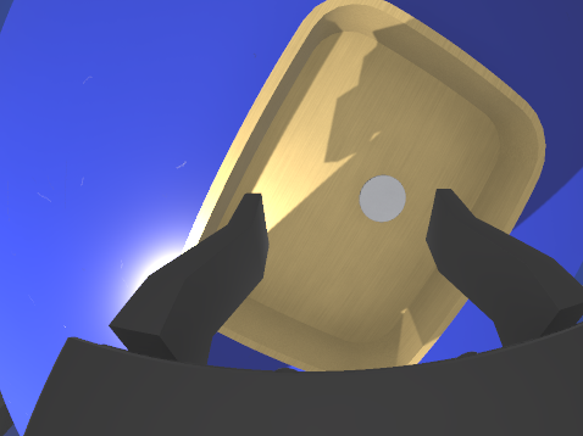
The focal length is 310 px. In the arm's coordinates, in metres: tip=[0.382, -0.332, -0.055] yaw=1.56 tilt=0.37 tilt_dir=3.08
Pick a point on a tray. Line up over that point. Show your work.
Tray: at (323, 161)
Going straight down, the gripper lands at: (340, 196)
Gap right in the picture ≈ -0.007 m
Gap up in the picture ≈ 0.017 m
Picture right, in the arm's axes = (cos(yaw), sin(yaw)) = (cos(1.56), sin(1.56)) = (0.011, 1.000)
Picture up, in the arm's axes = (-sin(yaw), cos(yaw)) = (-1.000, 0.011)
Move = gap right × picture right + gap up × picture up = -0.007 × (0.011, 1.000) + 0.017 × (-1.000, 0.011) = (-0.017, -0.007) m
Goal = tip + move = (0.382, -0.332) + (-0.017, -0.007) = (0.365, -0.339) m
Length of the move = √((-0.017)² + (-0.007)²) = 0.018 m
Already lined up (within 0.02 m)? 0.018 < 0.02, so yes
